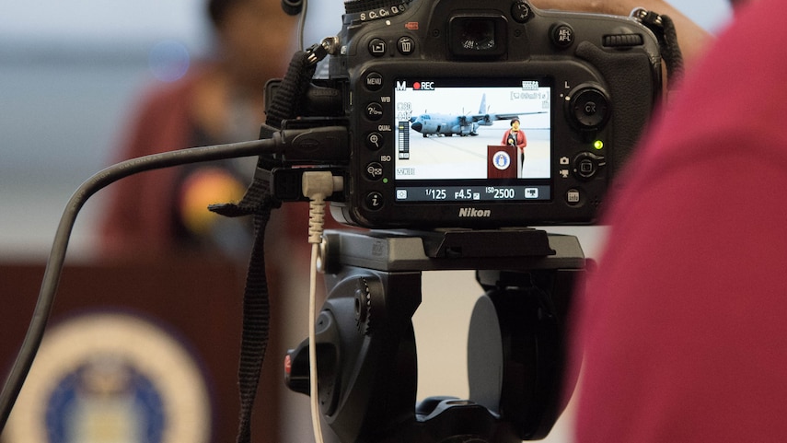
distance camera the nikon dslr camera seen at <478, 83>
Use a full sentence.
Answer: From the lens, the nikon dslr camera seen at <478, 83> is about 32.1 in away.
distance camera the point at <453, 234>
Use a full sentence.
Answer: From the lens, the point at <453, 234> is about 31.5 in away.
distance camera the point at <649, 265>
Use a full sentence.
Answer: From the lens, the point at <649, 265> is about 18.7 in away.
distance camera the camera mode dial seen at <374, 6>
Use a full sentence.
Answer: From the lens, the camera mode dial seen at <374, 6> is about 32.6 in away.
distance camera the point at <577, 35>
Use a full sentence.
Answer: From the lens, the point at <577, 35> is about 33.5 in away.
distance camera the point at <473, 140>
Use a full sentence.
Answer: From the lens, the point at <473, 140> is about 32.2 in away.
